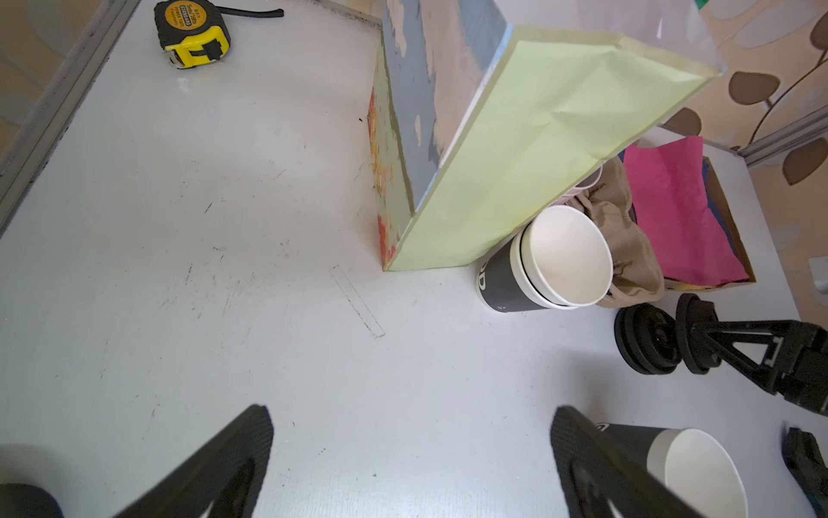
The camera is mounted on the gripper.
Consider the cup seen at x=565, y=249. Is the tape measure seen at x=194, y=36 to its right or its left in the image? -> left
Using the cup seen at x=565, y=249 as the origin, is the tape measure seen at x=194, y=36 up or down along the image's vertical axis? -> up
